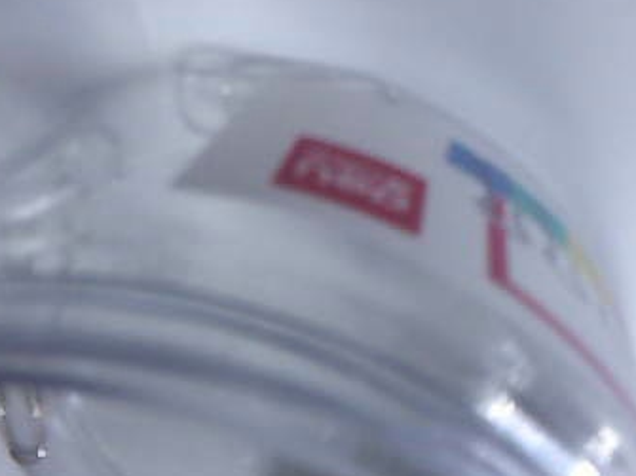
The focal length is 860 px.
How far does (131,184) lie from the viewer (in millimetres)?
109

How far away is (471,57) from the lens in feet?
0.340

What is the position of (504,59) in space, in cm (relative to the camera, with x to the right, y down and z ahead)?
(2.3, -2.2, 10.3)

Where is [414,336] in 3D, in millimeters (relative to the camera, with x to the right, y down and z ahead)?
(12, 12, 103)

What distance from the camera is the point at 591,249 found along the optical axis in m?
0.112

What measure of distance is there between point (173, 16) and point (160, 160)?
0.018 metres

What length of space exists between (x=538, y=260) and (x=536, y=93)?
21 millimetres

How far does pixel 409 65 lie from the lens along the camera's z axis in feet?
0.345

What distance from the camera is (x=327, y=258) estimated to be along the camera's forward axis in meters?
0.102

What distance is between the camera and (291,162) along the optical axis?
0.102 meters

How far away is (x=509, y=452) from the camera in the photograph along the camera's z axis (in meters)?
0.110

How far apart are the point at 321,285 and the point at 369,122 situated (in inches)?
0.82

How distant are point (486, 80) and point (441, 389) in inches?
1.50

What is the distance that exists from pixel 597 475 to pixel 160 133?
0.073 metres

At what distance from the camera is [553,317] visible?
0.109 metres

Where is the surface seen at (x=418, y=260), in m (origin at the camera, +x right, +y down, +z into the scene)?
(0.012, 0.003, 0.102)

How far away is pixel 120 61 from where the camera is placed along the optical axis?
0.111m

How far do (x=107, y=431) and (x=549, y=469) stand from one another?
6.7 centimetres
